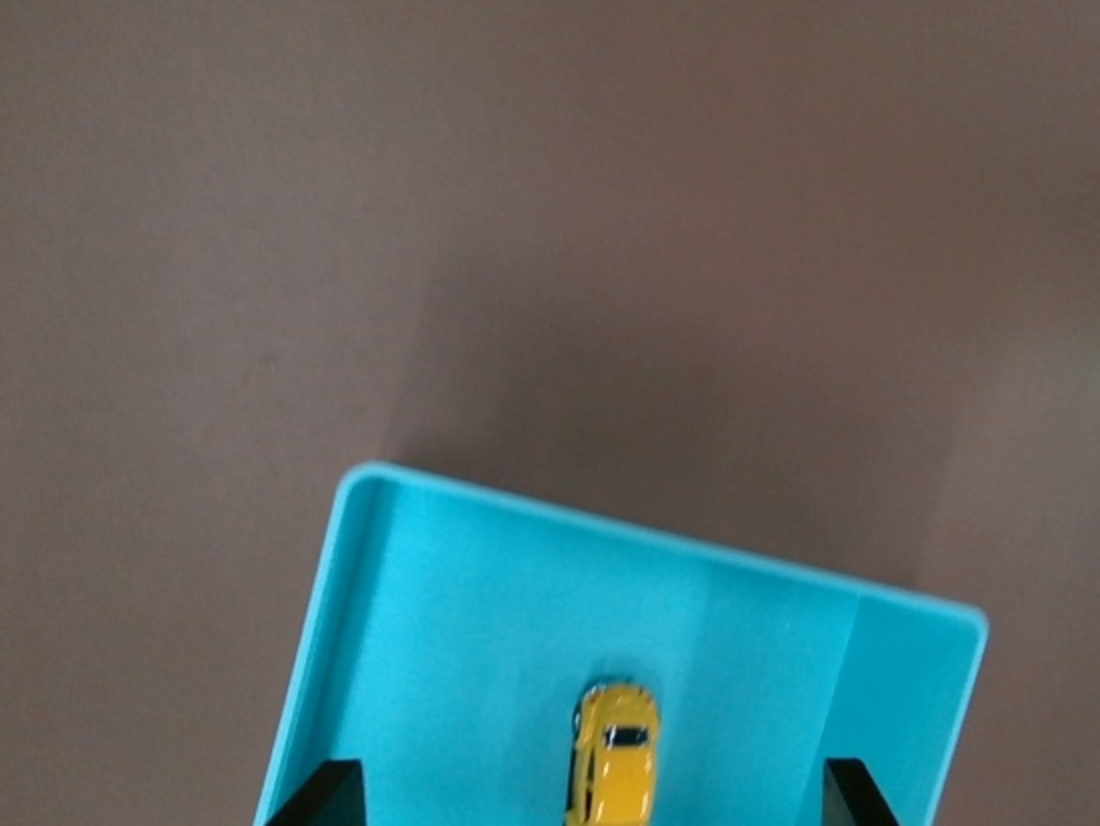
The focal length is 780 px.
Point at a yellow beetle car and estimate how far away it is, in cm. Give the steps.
Position in the image: (615, 715)
Edges: (571, 772), (654, 781)
Size in pixels = sqrt((654 - 571)^2 + (781 - 772)^2) = 83 px
Real size: about 4.4 cm
Distance = focal length * real size / size in pixels = 780 * 4.4 / 83 = 41.3 cm
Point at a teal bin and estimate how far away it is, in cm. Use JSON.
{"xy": [469, 605], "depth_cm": 40.6}
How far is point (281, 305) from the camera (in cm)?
36.9
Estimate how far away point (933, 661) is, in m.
0.42
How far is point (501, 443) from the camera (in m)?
0.41
